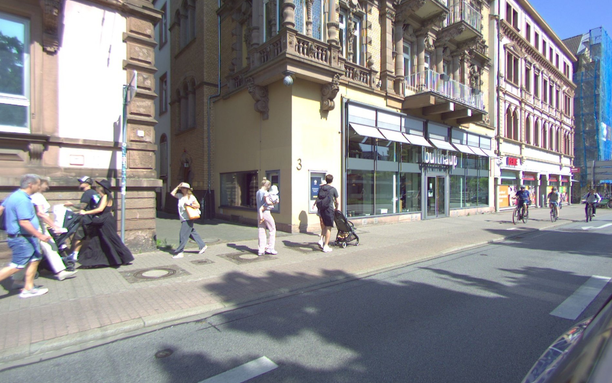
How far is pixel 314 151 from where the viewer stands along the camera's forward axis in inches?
441

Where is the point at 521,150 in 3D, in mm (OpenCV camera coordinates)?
(16550, -3081, 25051)

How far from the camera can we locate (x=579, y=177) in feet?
133

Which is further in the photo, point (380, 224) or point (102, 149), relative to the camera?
point (380, 224)

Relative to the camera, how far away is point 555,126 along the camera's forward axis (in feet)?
102

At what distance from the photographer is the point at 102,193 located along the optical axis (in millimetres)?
5993

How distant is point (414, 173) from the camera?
16016 mm

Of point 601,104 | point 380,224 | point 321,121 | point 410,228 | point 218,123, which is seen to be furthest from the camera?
point 601,104

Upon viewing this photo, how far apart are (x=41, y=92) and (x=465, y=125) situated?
19.3 metres

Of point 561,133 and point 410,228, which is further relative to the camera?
point 561,133

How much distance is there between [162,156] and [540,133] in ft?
101

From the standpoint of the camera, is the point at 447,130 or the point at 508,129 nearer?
the point at 447,130

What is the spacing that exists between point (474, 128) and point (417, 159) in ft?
21.3

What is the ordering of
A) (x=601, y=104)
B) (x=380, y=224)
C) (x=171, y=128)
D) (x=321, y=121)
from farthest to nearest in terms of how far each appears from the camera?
1. (x=601, y=104)
2. (x=171, y=128)
3. (x=380, y=224)
4. (x=321, y=121)

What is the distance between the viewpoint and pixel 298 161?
10.8 metres

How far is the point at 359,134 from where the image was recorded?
11644mm

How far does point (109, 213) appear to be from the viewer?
19.4 feet

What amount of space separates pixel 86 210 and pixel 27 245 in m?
1.60

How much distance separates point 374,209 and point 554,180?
2932cm

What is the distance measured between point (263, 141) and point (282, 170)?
1602 millimetres

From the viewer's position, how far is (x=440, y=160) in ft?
53.2

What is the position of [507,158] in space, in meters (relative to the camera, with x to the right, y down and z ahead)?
(14.40, -2.27, 23.23)

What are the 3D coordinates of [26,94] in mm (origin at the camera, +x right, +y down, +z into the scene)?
(-5655, -1884, 6396)
